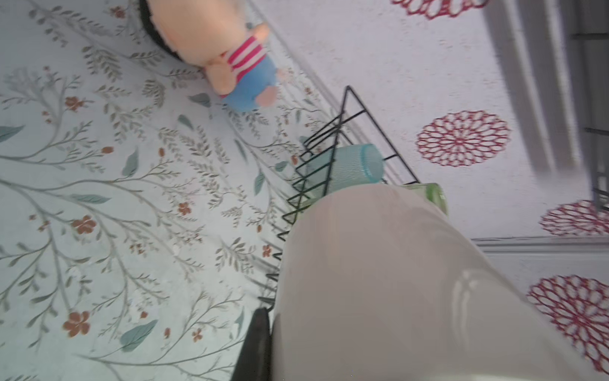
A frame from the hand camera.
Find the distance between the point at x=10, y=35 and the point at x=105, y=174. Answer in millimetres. It's about 130 millimetres.
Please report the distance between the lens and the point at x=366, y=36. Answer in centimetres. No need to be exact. Around 45 centimetres.
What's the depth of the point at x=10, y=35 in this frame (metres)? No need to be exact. It's about 0.19 metres away.
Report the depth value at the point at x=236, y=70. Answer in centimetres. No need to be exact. Somewhere near 28 centimetres.
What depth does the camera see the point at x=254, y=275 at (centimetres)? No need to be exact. I'd estimate 33 centimetres.
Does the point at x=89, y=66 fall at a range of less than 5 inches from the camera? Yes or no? no
